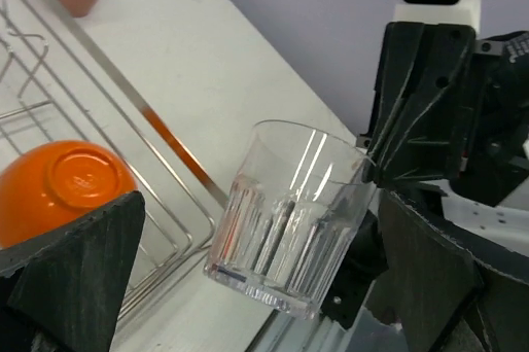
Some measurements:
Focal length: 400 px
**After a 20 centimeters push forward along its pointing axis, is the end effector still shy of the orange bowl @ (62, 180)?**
No.

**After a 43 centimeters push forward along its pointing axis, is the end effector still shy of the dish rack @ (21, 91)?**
No.

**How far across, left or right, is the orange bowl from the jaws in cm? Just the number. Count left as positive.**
15.6

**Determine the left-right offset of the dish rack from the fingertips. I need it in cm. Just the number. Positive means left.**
24.8

